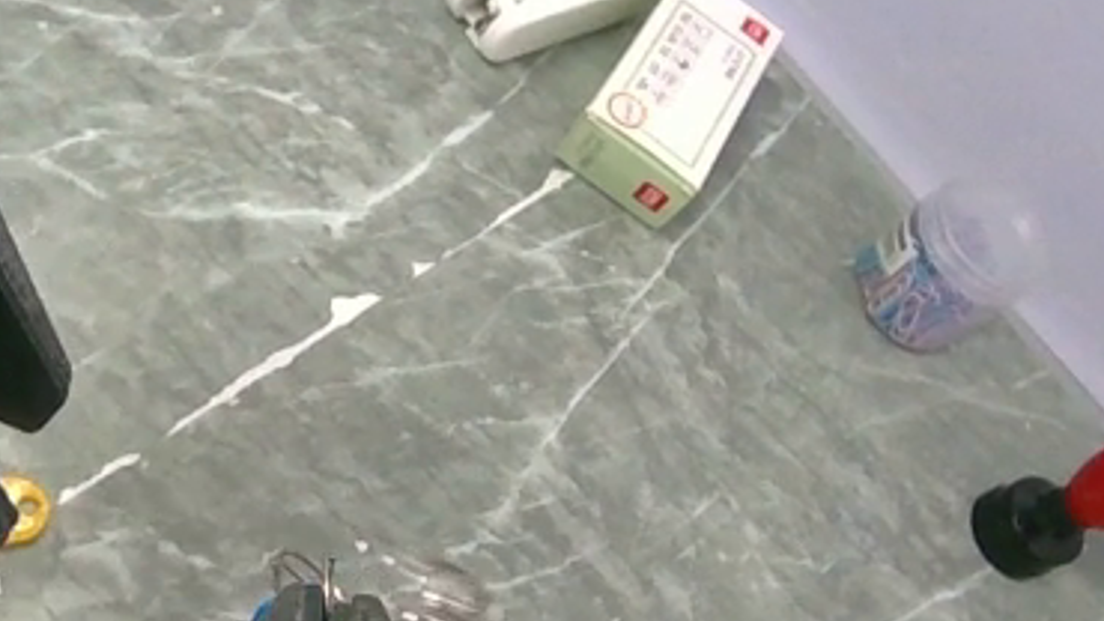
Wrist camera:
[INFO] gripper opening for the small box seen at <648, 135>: 2.1 inches
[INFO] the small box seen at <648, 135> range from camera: 18.6 inches
